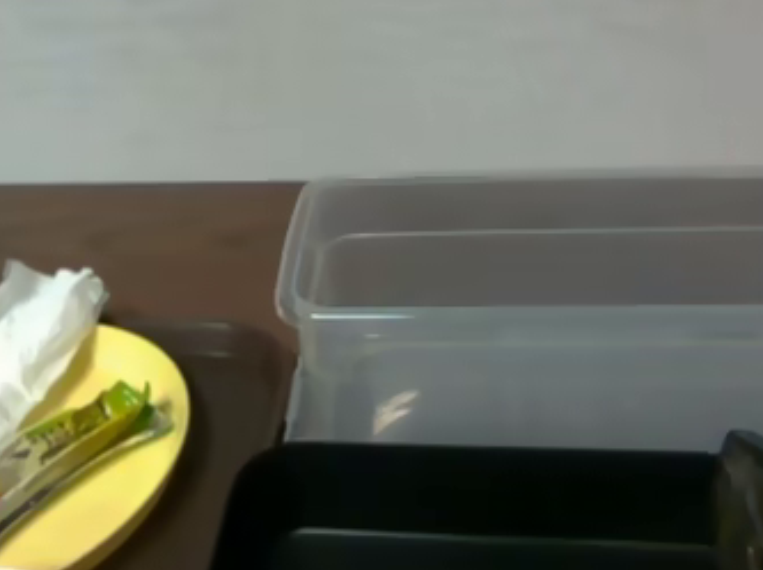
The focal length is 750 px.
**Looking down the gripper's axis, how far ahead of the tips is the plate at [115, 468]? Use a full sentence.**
In the gripper's forward direction, the gap from the tips to the plate at [115, 468] measures 19.0 centimeters.

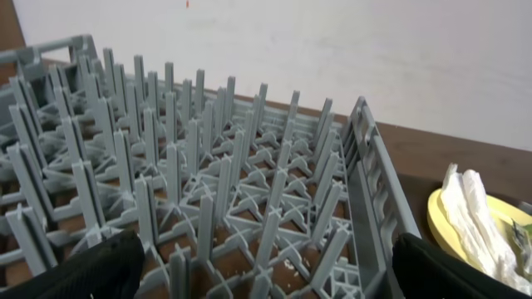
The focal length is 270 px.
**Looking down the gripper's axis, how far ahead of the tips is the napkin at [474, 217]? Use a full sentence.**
In the gripper's forward direction, the gap from the tips to the napkin at [474, 217] measures 20.9 centimeters.

